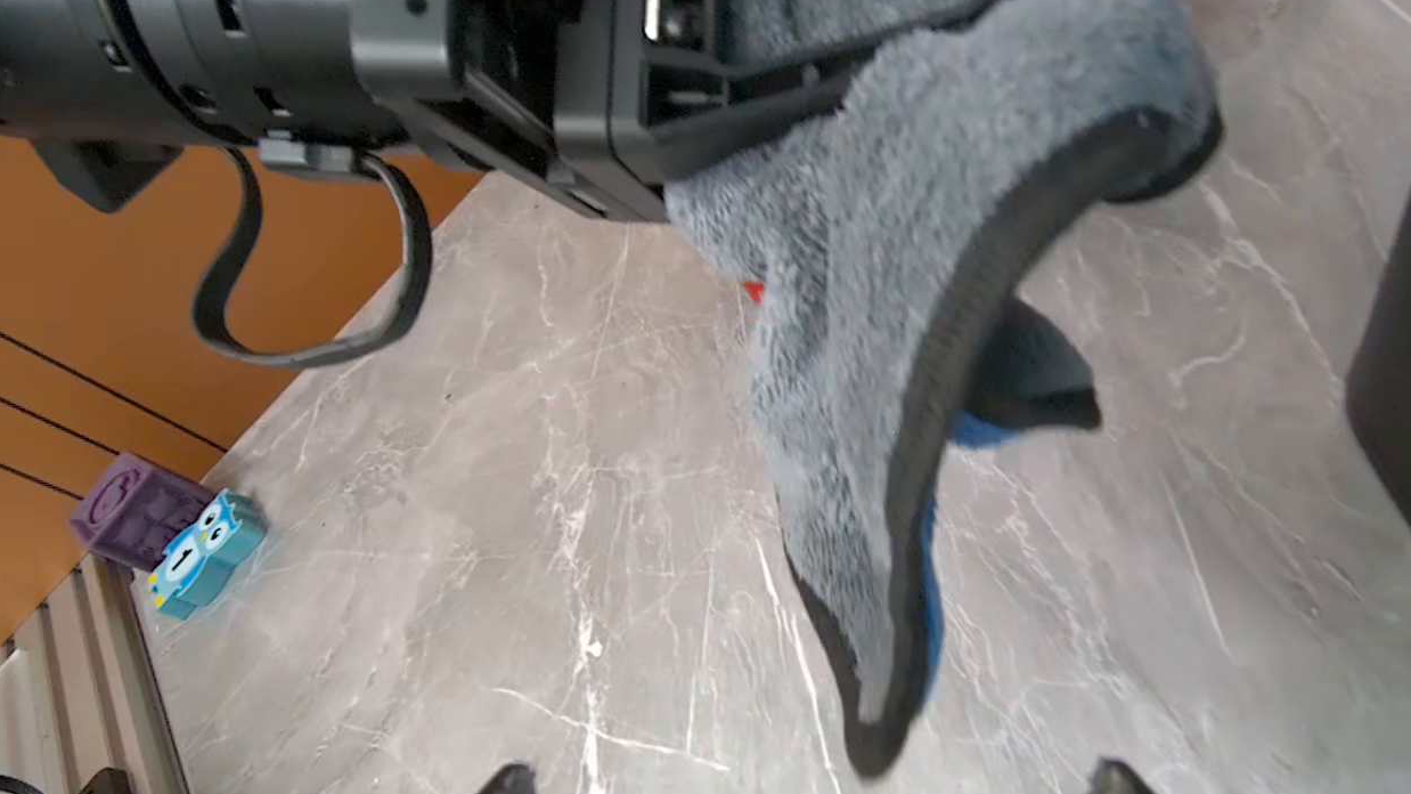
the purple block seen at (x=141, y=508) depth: 50.1 centimeters
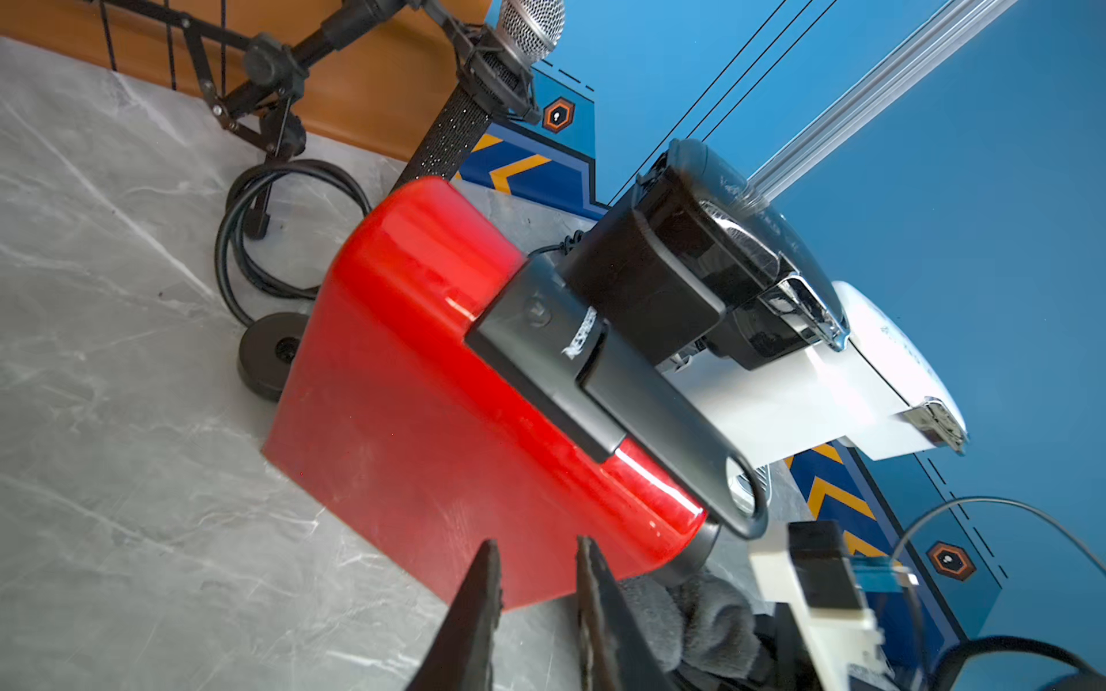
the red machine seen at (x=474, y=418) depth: 15.9 centimeters
